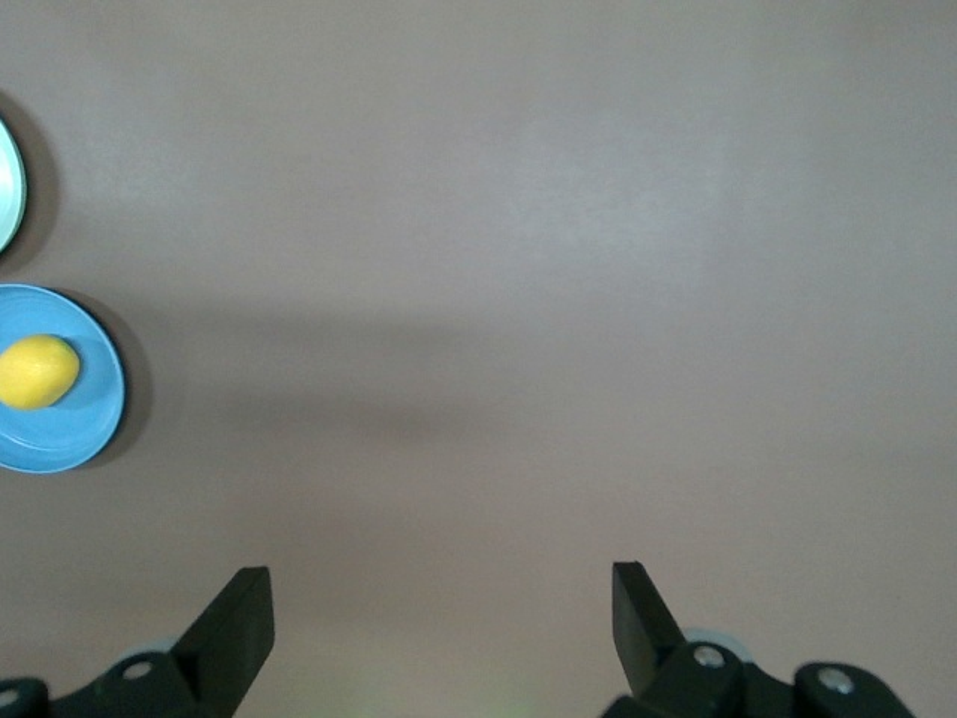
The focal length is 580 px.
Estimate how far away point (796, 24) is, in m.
0.520
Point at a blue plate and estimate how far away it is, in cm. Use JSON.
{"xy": [82, 434], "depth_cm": 61.8}
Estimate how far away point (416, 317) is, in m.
0.584
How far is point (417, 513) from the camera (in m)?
0.623
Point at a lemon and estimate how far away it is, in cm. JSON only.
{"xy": [38, 373], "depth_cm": 55.8}
